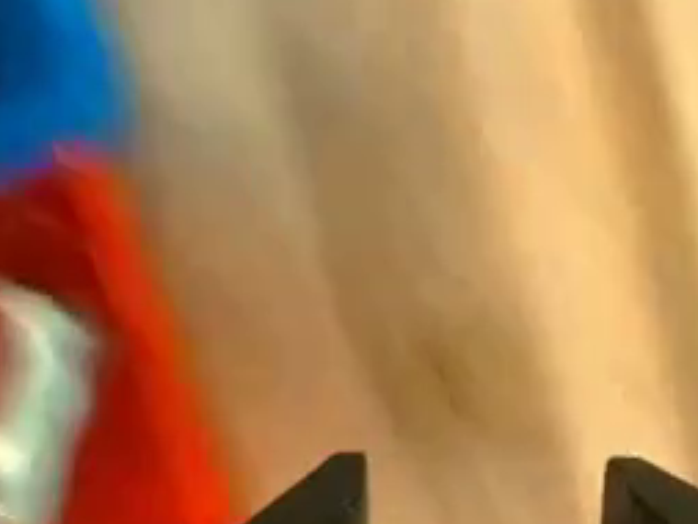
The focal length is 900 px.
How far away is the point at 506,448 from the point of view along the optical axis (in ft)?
0.686

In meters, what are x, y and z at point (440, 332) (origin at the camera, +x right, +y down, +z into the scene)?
(0.022, 0.017, 0.209)

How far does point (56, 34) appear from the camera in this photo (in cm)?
15.2

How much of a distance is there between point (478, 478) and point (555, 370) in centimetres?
3.2

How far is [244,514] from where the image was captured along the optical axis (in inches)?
8.18

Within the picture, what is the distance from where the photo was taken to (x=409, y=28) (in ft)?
0.690

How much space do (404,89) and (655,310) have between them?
0.260 feet

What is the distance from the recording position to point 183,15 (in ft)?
0.685

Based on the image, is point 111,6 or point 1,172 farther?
point 111,6

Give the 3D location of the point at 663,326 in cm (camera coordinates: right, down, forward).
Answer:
(7.6, 1.6, 21.1)

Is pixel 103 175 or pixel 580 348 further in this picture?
pixel 580 348

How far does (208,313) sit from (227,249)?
15 mm

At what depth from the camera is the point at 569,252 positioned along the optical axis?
8.28 inches

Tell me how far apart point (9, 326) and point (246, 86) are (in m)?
0.074

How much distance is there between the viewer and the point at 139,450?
20.3cm

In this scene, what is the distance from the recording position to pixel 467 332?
20.9 cm

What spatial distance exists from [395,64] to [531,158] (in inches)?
1.49

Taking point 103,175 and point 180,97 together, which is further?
point 180,97

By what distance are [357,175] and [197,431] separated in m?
0.069

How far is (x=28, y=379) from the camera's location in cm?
18.2

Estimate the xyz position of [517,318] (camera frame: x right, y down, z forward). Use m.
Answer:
(0.040, 0.014, 0.210)
